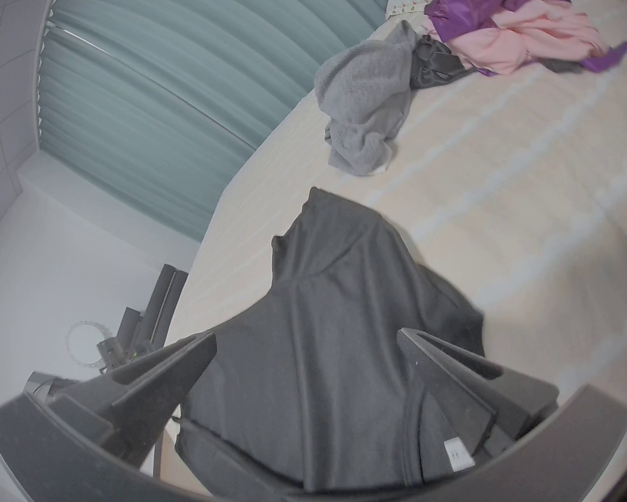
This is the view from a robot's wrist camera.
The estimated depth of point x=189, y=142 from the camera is 134 cm.
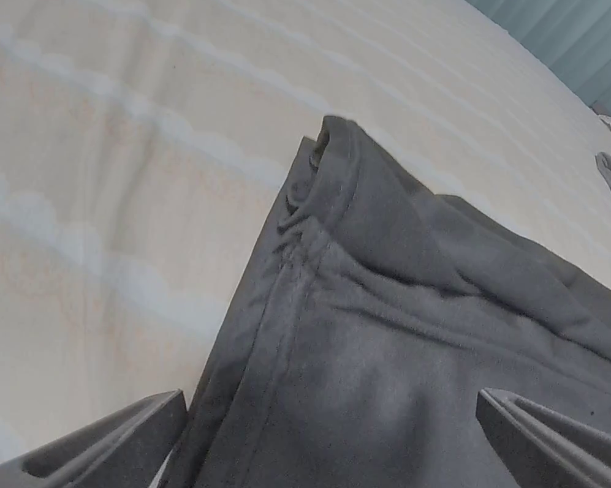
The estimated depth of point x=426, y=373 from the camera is 13 cm.
